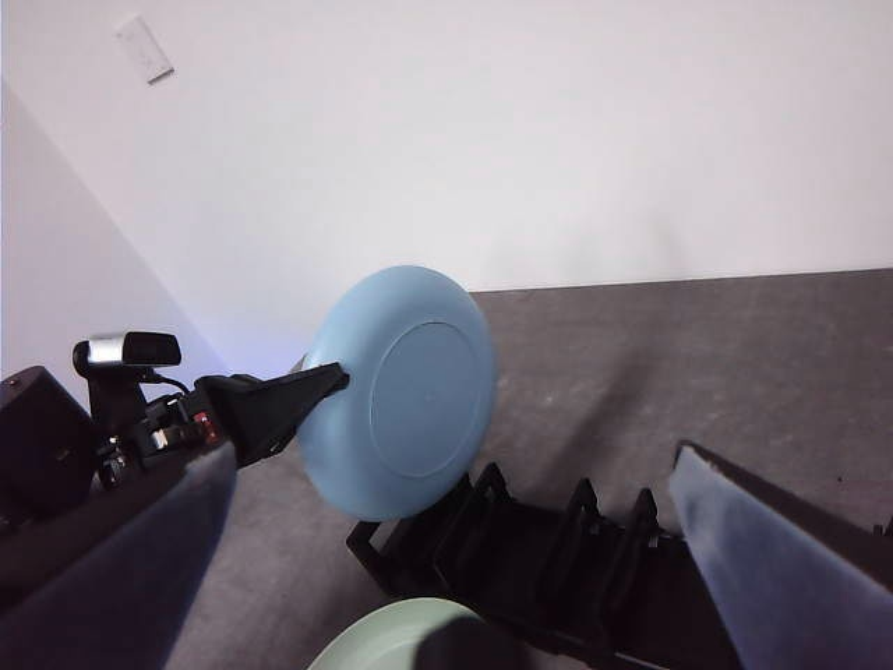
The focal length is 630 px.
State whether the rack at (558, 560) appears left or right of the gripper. Right
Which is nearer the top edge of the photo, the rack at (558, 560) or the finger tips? The finger tips
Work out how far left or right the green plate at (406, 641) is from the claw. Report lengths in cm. 4 centimeters to the left
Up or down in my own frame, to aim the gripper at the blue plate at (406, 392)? Down
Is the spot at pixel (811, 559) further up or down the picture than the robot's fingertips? Down
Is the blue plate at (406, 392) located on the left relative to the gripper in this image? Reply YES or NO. YES
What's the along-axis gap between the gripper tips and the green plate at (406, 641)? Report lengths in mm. 260 millimeters
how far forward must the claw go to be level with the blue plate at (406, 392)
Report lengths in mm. 245 millimeters
